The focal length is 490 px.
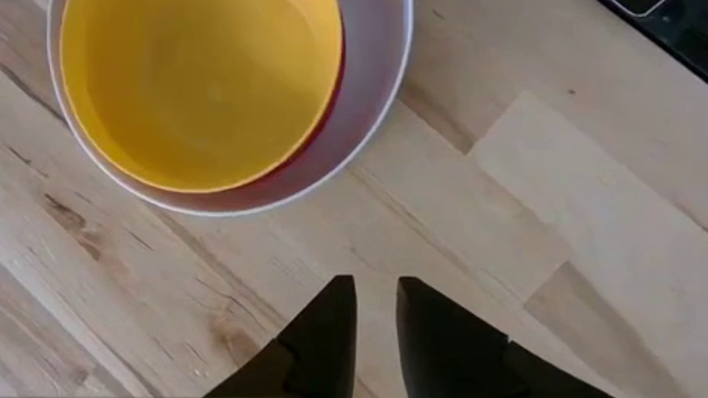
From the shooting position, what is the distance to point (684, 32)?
23.3 cm

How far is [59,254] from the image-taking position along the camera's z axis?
277mm

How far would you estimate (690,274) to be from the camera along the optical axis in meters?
0.234

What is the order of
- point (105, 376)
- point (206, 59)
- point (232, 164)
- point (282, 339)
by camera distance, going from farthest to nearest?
point (105, 376) → point (206, 59) → point (232, 164) → point (282, 339)

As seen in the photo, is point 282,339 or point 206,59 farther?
point 206,59

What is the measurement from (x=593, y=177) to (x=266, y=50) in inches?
6.63

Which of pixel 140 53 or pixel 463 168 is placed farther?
pixel 463 168

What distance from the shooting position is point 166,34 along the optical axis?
231mm

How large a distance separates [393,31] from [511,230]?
111 millimetres

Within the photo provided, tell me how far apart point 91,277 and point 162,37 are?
143 millimetres

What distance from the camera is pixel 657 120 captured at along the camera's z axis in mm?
238

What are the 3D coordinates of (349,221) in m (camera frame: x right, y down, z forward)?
(-0.003, 0.012, 0.256)

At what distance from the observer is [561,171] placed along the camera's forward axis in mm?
243

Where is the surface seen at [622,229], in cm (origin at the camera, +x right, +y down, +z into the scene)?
(12.8, 1.5, 23.9)

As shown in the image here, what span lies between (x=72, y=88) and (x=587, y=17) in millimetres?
236

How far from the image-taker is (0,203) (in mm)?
283

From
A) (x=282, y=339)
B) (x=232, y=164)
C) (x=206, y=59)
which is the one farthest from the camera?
(x=206, y=59)

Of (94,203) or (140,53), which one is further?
(94,203)

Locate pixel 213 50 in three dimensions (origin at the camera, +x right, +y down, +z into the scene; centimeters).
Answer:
(-6.8, -7.1, 23.7)

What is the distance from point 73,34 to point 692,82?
0.277m

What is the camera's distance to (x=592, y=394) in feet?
0.199

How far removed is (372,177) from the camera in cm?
25.5

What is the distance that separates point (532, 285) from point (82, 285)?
247 mm
